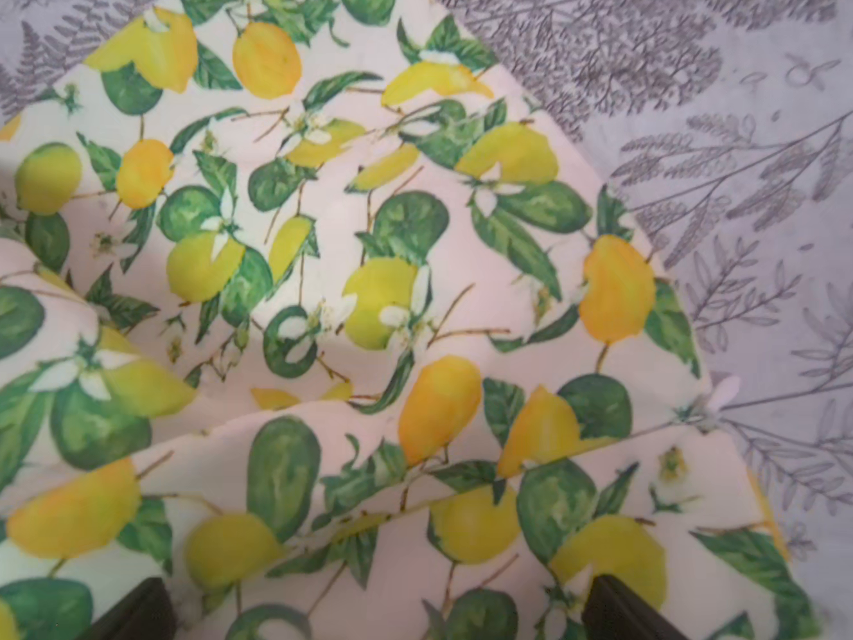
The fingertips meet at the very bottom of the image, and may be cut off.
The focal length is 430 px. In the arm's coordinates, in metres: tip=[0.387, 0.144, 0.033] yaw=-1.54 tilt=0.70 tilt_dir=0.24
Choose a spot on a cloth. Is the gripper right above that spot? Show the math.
Cloth: pixel (379, 593)
Going straight down, the gripper lands at: (389, 594)
Error right in the image ~ -0.003 m
Error up in the image ~ 0.000 m
Image right, in the arm's axes = (cos(yaw), sin(yaw)) = (cos(-1.54), sin(-1.54)) = (0.031, -1.000)
Image up, in the arm's axes = (-sin(yaw), cos(yaw)) = (1.000, 0.031)
Move = error right * image right + error up * image up = -0.003 * (0.031, -1.000) + 0.000 * (1.000, 0.031) = (0.000, 0.003) m
New position = tip + move = (0.387, 0.144) + (0.000, 0.003) = (0.387, 0.147) m
Length of the move = sqrt(0.000**2 + 0.003**2) = 0.003 m
Lined up (within 0.02 m)? 0.003 < 0.02, so yes
